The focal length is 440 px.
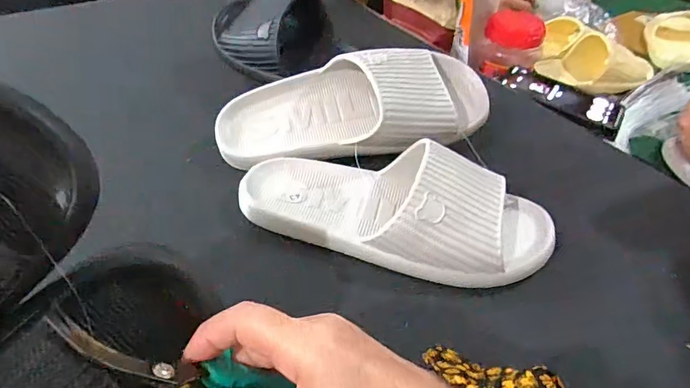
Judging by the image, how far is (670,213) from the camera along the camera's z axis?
1.457 ft

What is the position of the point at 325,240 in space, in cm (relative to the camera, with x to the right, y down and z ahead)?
(-1.6, 3.9, 36.7)

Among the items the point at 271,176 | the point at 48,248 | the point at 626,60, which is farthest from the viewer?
the point at 626,60

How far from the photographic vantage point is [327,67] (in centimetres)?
45.7

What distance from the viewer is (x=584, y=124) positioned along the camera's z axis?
56.6 cm

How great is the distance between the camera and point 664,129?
0.732 meters

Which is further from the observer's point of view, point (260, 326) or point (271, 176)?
point (271, 176)

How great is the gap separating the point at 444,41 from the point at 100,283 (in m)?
0.644

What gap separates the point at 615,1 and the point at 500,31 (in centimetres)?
97.6

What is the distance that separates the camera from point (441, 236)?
34.3 centimetres

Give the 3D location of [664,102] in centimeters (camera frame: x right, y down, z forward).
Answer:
(53.5, -15.3, 78.2)

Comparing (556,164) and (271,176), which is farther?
(556,164)

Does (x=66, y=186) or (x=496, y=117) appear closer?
(x=66, y=186)

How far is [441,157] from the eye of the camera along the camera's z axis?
37.5 cm

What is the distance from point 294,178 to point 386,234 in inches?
4.46

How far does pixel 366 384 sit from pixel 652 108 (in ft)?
2.657

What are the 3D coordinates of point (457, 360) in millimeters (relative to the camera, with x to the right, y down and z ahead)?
(60, 90, 242)

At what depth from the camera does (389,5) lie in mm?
799

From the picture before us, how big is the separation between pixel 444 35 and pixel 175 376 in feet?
2.162

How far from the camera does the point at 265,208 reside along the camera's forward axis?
0.386 m

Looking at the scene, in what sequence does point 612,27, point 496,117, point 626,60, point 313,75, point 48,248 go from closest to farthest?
point 48,248
point 313,75
point 496,117
point 626,60
point 612,27

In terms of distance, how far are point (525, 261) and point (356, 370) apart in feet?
0.740

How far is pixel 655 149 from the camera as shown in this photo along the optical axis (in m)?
0.723
